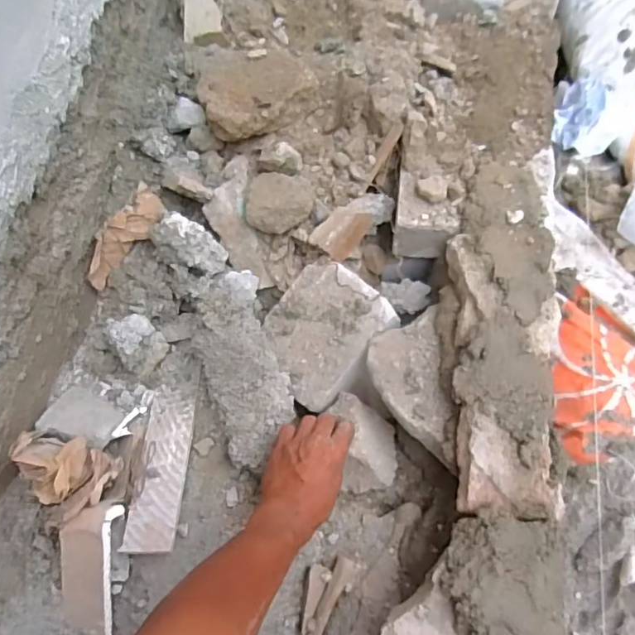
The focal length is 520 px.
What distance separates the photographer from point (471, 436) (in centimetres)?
52.5

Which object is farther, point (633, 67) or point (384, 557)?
point (633, 67)

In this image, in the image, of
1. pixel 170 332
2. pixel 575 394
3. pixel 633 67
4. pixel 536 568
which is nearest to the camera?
pixel 536 568

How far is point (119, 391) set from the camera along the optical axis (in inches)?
25.28

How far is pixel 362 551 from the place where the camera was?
23.28 inches

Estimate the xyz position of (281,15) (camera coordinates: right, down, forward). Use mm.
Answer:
(-55, -450, 786)

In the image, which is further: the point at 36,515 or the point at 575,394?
the point at 575,394

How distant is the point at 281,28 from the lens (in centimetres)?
77.7

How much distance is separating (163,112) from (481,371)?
523 millimetres

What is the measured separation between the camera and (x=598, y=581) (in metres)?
0.528

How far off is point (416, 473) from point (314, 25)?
2.180 feet

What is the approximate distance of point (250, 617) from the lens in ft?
1.178

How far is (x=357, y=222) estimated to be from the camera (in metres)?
0.672

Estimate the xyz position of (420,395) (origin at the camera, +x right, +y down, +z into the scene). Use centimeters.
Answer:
(11.8, 9.0, 59.8)

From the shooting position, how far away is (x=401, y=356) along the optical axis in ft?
2.044

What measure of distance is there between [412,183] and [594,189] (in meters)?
0.286

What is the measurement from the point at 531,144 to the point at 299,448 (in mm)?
491

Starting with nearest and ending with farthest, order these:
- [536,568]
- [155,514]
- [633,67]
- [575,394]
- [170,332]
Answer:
[536,568]
[155,514]
[575,394]
[170,332]
[633,67]

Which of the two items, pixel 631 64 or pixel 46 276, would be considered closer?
pixel 46 276

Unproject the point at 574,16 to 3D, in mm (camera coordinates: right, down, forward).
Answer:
(404, -475, 847)

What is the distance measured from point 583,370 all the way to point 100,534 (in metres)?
0.575

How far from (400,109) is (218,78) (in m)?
0.248

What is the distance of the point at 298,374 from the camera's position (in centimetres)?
66.8
